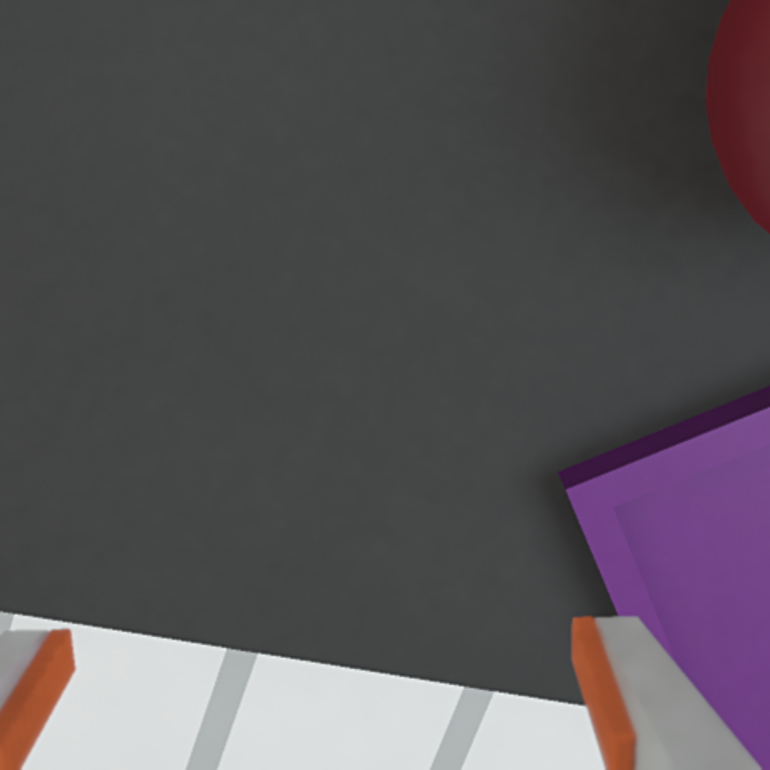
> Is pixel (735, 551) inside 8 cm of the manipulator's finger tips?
no
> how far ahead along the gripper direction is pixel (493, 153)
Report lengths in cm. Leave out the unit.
11
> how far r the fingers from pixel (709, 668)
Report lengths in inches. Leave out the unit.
6
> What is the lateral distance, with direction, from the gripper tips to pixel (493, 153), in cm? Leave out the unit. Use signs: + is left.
-3
